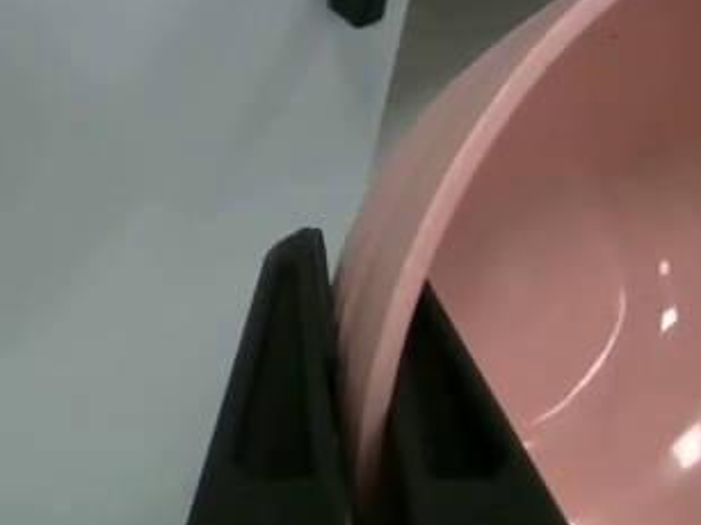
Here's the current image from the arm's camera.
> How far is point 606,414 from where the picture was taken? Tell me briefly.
Maybe 180 millimetres.
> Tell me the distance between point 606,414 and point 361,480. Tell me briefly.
Approximately 112 millimetres.
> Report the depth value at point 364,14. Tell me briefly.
Looks like 293 millimetres.
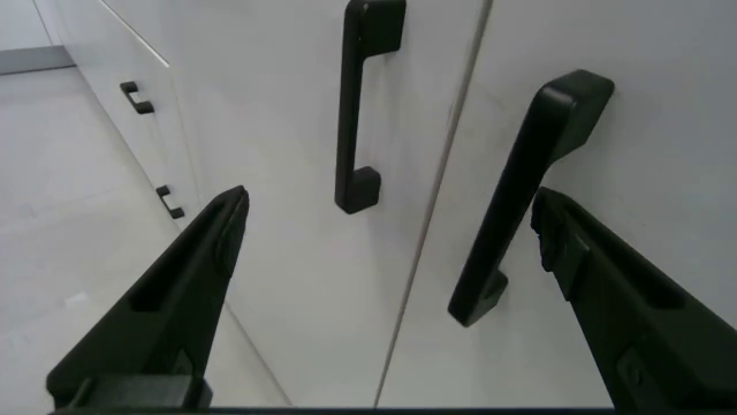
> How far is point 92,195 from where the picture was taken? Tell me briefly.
Maybe 1047 millimetres.
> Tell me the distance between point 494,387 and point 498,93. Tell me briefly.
Approximately 131 millimetres.
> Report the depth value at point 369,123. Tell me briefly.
Looks like 171 millimetres.
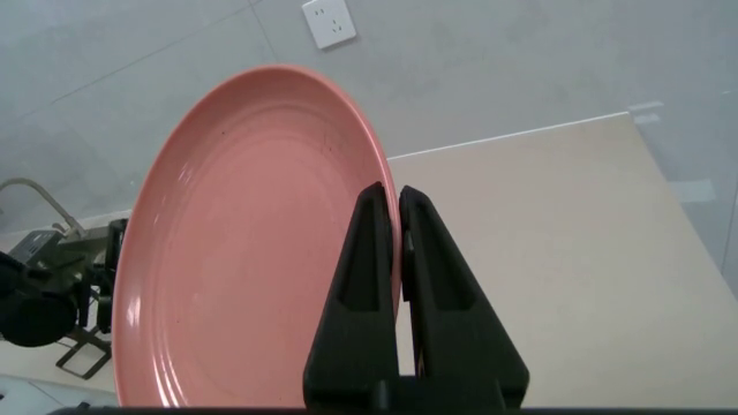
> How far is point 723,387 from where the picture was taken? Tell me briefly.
Maybe 289 millimetres.
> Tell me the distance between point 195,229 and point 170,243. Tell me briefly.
Approximately 18 millimetres.
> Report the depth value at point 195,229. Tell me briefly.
Looks like 197 millimetres.
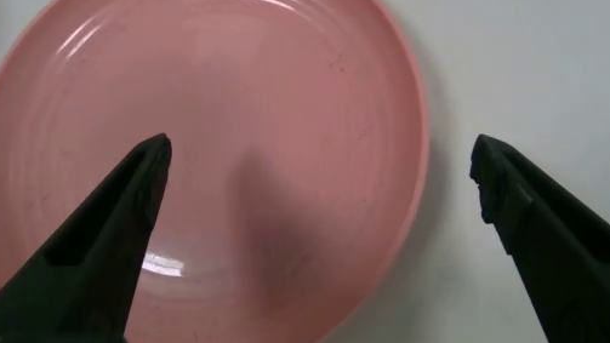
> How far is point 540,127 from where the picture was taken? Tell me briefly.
Maybe 142 millimetres.
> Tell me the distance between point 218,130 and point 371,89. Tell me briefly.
Approximately 63 millimetres.
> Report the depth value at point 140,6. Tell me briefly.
Looks like 173 millimetres.
